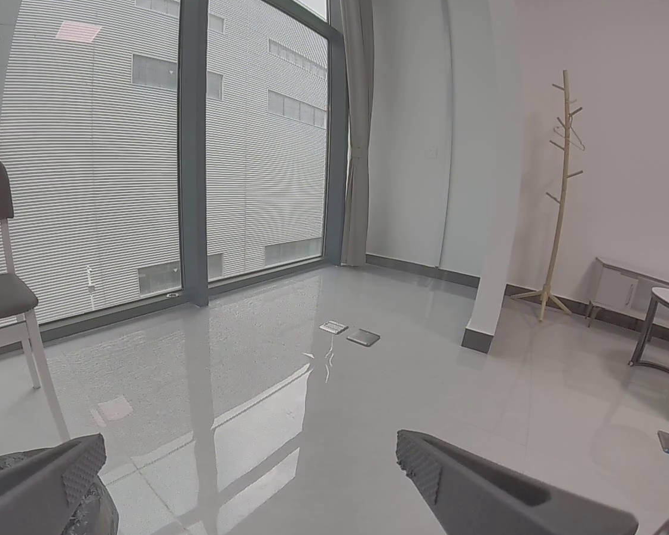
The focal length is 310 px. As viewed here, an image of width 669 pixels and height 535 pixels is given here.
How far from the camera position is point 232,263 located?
6.372ft

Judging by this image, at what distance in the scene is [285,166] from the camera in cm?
224.2

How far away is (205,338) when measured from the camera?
1276mm

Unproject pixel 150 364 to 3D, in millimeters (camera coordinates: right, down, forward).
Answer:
(-684, 373, 1003)

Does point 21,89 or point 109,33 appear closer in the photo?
point 21,89

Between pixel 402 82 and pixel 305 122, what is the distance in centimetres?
96.8

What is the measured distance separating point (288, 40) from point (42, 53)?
5.632 ft

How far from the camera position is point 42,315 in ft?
3.188

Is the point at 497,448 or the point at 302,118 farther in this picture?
the point at 302,118

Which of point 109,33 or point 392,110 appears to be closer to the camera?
point 109,33

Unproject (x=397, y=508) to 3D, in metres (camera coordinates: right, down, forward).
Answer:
(0.179, 0.549, 0.618)

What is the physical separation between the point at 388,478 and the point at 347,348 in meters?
0.693

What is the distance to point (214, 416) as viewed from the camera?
819mm

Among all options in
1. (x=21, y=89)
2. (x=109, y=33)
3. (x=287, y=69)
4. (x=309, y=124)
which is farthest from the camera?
(x=309, y=124)

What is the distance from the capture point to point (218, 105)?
1.627 meters

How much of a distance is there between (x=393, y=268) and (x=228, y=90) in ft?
6.577

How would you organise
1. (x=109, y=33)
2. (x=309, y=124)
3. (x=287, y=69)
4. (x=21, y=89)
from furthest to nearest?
1. (x=309, y=124)
2. (x=287, y=69)
3. (x=109, y=33)
4. (x=21, y=89)

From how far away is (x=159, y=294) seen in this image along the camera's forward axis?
151.5 cm

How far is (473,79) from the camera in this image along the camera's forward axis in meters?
2.279

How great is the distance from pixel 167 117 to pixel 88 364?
50.91 inches

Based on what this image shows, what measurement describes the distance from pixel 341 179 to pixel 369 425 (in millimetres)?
2203

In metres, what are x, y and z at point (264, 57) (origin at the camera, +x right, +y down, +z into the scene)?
(-0.401, -1.450, 1.868)

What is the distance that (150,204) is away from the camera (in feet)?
4.582
